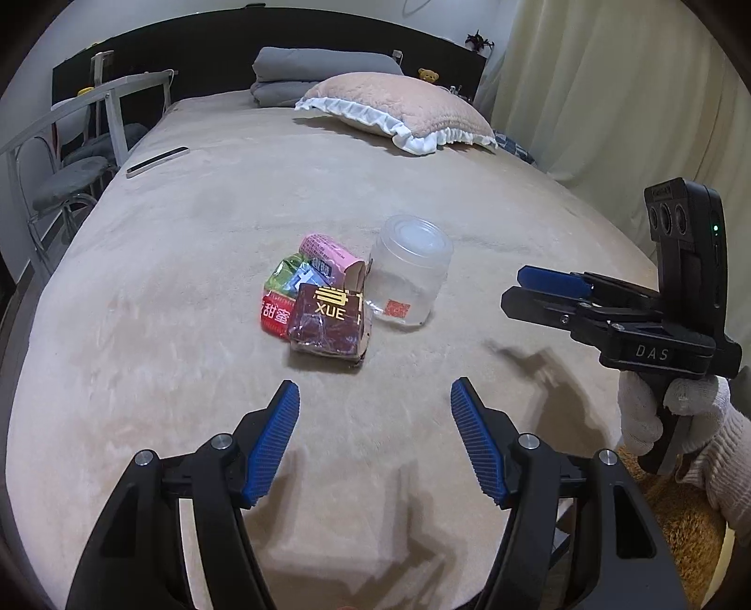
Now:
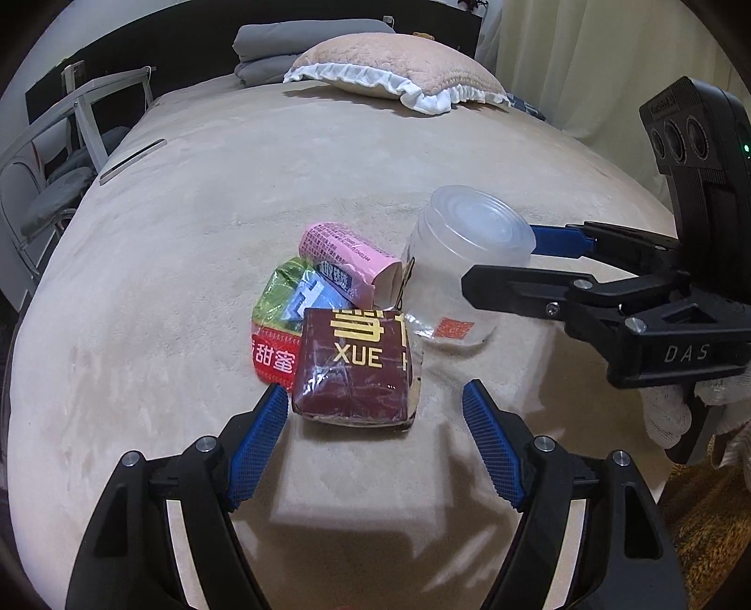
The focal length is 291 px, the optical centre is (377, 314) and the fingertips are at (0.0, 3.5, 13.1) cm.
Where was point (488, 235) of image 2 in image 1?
[420, 247]
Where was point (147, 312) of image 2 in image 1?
[182, 279]
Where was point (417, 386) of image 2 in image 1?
[366, 338]
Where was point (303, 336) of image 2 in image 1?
[297, 298]
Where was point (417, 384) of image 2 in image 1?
[367, 337]
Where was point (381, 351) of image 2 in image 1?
[344, 311]
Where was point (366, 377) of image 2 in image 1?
[333, 324]
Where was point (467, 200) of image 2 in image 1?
[411, 224]
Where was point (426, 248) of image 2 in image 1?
[381, 254]
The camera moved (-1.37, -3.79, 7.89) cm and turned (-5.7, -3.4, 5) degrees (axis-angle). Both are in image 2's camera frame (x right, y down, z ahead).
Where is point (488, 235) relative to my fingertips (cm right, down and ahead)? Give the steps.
In image 1: (420, 247)
Lens distortion: too large to triangulate
Depth ≈ 12.2 cm
Right of the camera ≈ 5.0 cm
Down from the camera ≈ -3.6 cm
Offset = (right, down, depth) − fingertips = (5.0, -3.6, 12.2) − (0.0, 3.5, 13.1) = (5.0, -7.1, -0.9) cm
Between the fingers? no
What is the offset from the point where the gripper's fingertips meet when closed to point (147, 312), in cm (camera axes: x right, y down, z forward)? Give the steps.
In image 1: (182, 279)
Lens distortion: too large to triangulate
Depth ≈ 15.1 cm
Right of the camera ≈ -15.6 cm
Down from the camera ≈ -0.1 cm
Offset = (right, down, depth) − fingertips = (-15.6, -0.1, 15.1) − (0.0, 3.5, 13.1) = (-15.6, -3.6, 2.0) cm
Between the fingers? no
